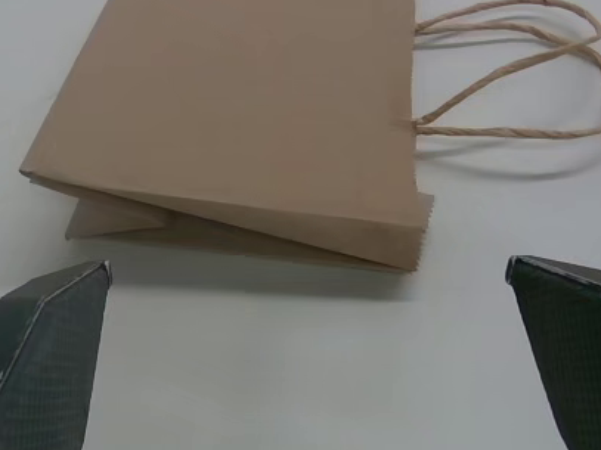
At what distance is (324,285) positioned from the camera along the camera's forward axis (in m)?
0.226

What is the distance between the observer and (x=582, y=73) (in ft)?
0.928

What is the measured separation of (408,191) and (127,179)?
103 millimetres

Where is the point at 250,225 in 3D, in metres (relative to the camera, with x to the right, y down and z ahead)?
(-0.019, 0.000, 0.214)

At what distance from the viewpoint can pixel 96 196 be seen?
0.694 feet

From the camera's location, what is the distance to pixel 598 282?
82 millimetres

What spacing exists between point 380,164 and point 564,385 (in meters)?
0.147

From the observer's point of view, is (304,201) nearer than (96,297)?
No

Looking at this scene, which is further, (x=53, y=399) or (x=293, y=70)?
(x=293, y=70)

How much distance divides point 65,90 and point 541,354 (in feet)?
0.687

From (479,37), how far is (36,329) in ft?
0.980

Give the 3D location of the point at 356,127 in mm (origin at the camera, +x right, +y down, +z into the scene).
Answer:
(22, -39, 240)

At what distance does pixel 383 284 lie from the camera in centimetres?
22.5

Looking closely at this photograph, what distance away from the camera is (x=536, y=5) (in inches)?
12.88

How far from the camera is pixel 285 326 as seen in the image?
0.710ft

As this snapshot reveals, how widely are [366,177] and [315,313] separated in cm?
5.4

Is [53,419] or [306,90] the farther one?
[306,90]

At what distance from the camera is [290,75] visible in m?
0.256

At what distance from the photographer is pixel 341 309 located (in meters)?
0.220

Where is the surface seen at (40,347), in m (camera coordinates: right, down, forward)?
(-0.030, 0.014, 0.065)

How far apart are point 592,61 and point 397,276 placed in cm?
15.1
